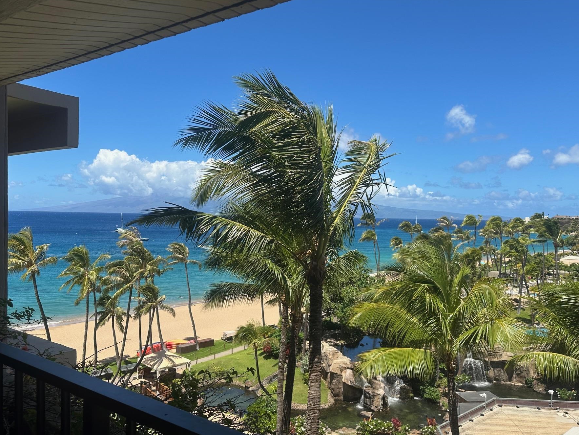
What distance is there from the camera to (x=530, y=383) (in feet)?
64.3

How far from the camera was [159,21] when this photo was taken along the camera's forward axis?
1.84 meters

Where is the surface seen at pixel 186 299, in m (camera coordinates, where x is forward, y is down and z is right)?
(46.71, 8.56, -10.81)

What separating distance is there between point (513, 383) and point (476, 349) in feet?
45.3

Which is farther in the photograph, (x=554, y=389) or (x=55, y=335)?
(x=55, y=335)

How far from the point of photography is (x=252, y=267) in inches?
353

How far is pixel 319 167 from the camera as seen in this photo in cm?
635

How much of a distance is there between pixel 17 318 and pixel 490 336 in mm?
7374

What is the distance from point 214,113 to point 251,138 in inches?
32.9

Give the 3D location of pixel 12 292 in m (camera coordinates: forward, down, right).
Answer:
(44.71, 7.59, -27.86)

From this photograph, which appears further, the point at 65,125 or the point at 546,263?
the point at 546,263

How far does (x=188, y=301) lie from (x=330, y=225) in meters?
40.3

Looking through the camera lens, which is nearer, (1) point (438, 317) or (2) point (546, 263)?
(1) point (438, 317)

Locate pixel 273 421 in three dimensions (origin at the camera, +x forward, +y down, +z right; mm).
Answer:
(9277, 4257, -337)

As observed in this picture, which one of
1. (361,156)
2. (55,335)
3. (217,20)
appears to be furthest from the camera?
(55,335)

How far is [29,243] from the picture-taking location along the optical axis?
19.7 metres

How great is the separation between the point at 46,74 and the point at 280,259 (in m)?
6.54

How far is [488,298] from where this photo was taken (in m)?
8.37

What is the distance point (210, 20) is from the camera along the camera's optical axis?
1.81 metres

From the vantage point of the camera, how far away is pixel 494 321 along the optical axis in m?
8.03

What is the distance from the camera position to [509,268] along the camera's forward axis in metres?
47.6

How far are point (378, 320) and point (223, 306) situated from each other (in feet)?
16.6

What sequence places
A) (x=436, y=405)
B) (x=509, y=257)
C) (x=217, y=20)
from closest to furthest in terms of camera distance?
(x=217, y=20), (x=436, y=405), (x=509, y=257)
